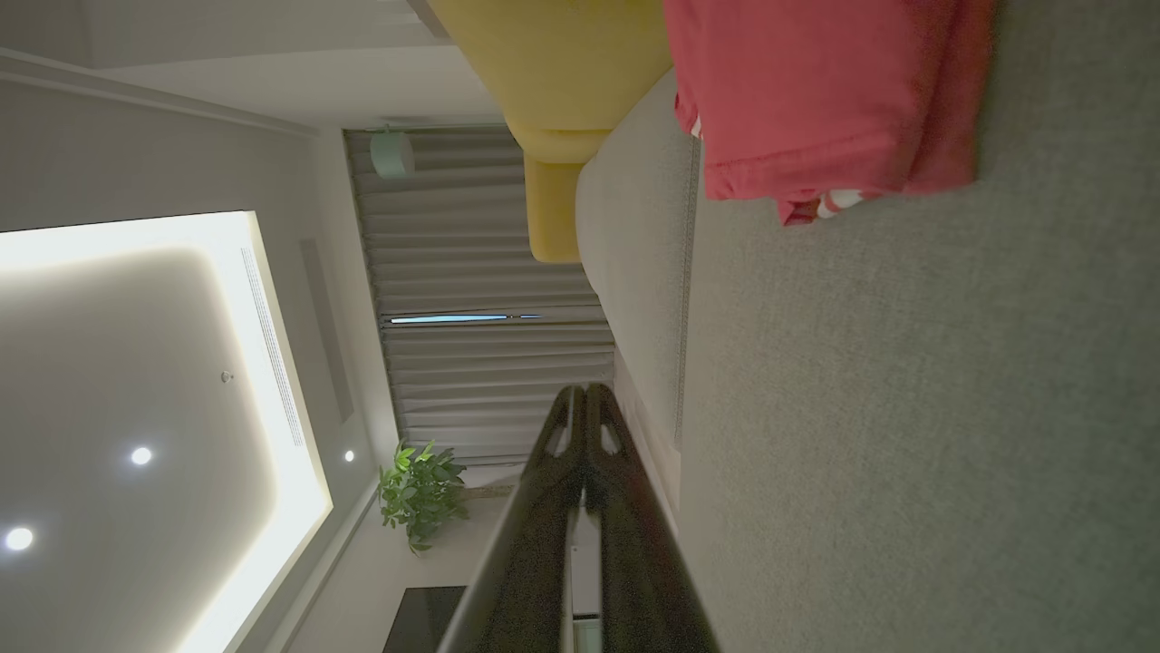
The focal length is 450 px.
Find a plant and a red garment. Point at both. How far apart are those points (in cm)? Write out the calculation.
Plant: pixel (420, 483), depth ≈ 339.6 cm
Red garment: pixel (831, 84), depth ≈ 13.2 cm
Offset across the image ≈ 163.9 cm
Depth offset = 339.6 - 13.2 = 326.4 cm
Total distance = √(offset across the image² + depth offset²) = √(163.9² + 326.4²) = 365.2 cm
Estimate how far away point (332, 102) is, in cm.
233.3
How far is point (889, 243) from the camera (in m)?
0.148
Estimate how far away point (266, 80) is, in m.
1.813
